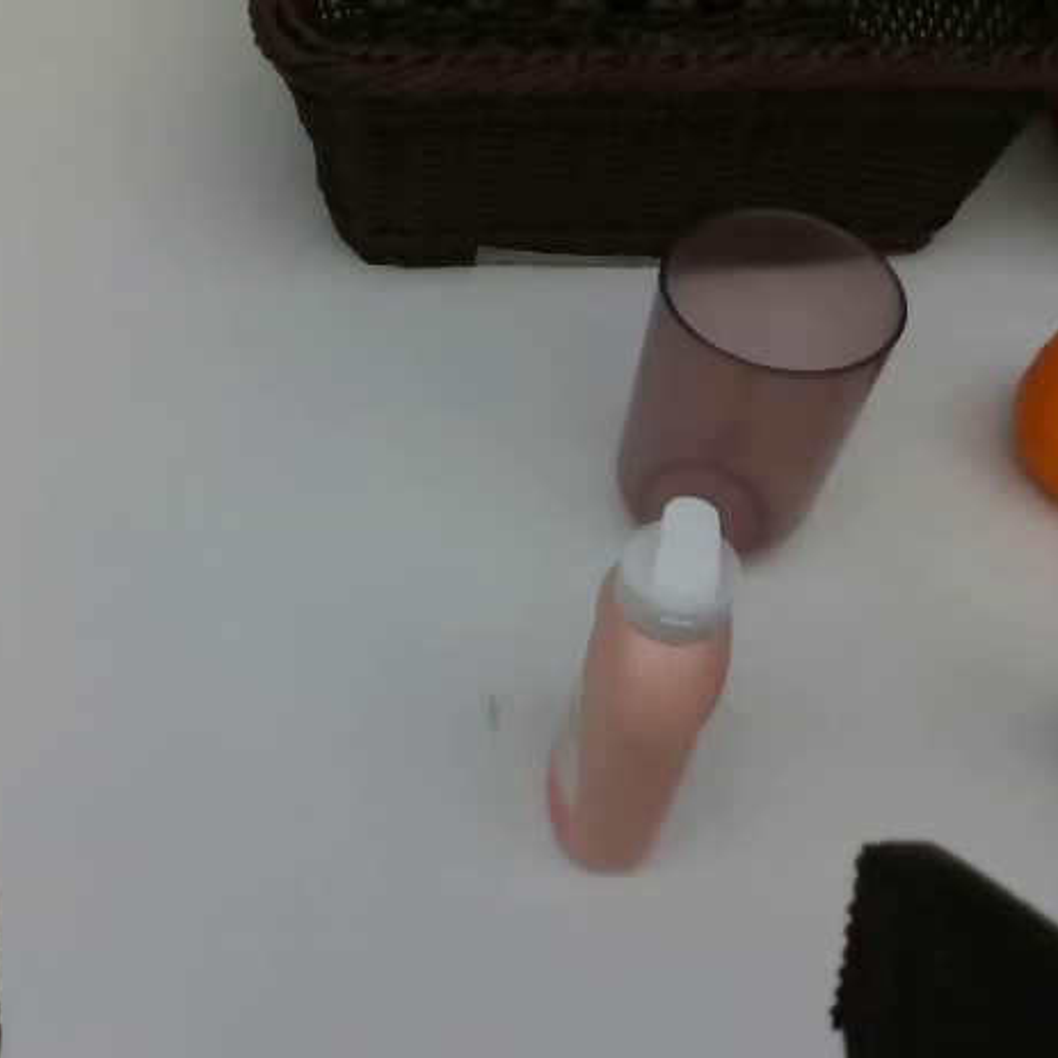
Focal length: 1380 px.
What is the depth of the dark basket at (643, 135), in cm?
48.1
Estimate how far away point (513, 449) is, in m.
0.491
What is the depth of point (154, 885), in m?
0.389
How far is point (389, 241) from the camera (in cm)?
52.6
